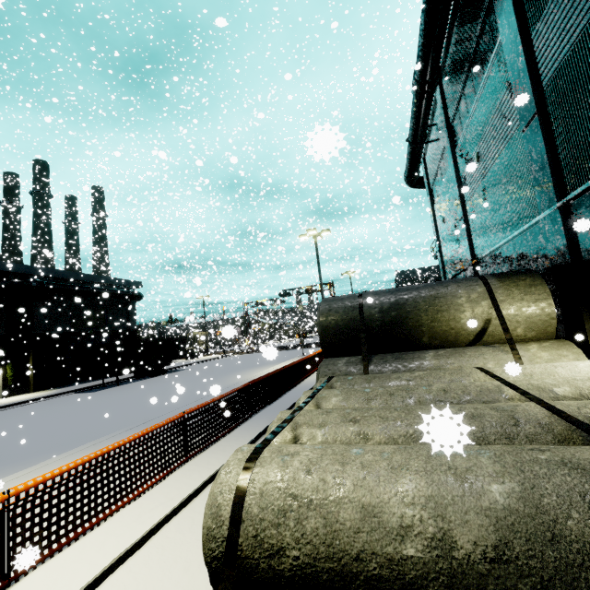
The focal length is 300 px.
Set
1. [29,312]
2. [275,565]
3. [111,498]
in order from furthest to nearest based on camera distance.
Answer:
[29,312]
[111,498]
[275,565]

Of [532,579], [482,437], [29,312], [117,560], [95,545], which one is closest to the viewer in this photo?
[532,579]

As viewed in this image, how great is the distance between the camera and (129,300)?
34219 millimetres

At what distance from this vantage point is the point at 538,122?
7.43 meters

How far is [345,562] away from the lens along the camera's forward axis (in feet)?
5.88

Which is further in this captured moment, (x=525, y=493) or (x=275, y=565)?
(x=275, y=565)

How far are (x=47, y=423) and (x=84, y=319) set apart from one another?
1963cm

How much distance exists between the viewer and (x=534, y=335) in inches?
273

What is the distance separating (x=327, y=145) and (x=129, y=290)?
124 ft

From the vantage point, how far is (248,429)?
8.58 m

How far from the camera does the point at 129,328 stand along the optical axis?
113ft

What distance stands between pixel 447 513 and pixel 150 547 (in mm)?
4520

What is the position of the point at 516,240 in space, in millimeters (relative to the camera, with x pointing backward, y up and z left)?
(-10070, 1872, -7568)

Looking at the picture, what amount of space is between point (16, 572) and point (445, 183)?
72.6 ft

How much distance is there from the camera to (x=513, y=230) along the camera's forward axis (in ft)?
33.6

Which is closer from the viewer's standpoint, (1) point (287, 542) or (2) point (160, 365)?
(1) point (287, 542)

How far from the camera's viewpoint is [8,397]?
75.7 feet

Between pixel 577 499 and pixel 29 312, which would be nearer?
pixel 577 499

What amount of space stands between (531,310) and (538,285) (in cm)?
65

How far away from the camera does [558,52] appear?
21.9 ft

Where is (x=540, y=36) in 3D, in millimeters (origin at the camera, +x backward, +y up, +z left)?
(-7195, 6307, -5992)

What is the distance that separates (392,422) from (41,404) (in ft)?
82.1

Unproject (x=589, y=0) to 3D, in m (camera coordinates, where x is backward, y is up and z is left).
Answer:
(-5.61, 5.60, -5.60)
